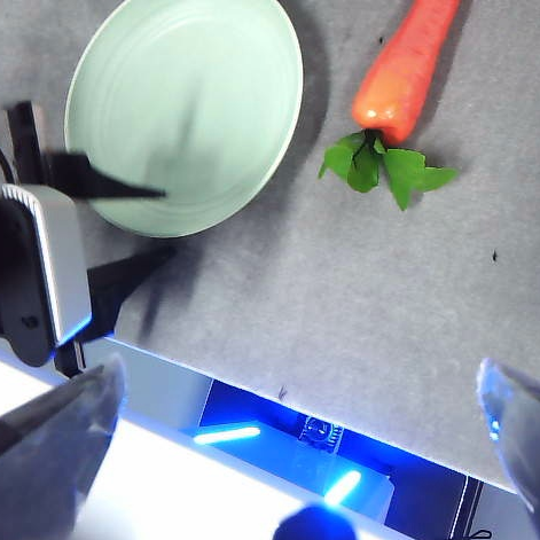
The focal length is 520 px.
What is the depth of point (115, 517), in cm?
37.9
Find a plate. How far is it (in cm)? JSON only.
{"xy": [186, 92], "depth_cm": 40.1}
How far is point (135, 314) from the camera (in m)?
0.394
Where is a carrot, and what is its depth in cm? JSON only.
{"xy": [392, 92], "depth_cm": 30.5}
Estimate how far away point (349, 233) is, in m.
0.345
